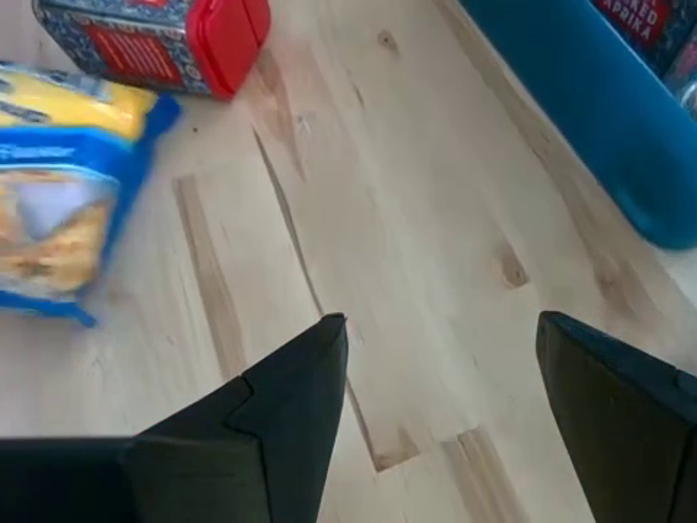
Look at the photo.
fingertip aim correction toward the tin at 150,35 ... 0.12 m to the left, 0.08 m up
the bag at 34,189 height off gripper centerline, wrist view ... 0.02 m up
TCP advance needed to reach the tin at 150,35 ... 0.13 m
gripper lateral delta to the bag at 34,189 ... 0.16 m to the left
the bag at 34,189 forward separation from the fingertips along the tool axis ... 0.08 m
